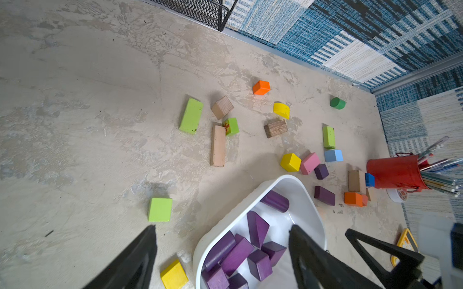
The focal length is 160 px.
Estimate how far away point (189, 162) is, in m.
0.291
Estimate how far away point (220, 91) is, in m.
0.351
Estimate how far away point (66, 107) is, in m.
0.235
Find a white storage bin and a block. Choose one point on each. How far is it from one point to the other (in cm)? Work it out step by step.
White storage bin: pixel (302, 215), depth ≈ 33.1 cm
Block: pixel (192, 115), depth ≈ 29.7 cm
Gap in the image plane ≈ 28.8 cm
Depth gap = 33.1 - 29.7 = 3.4 cm
Straight-line distance = √(gap in the image plane² + depth gap²) = √(28.8² + 3.4²) = 29.0 cm
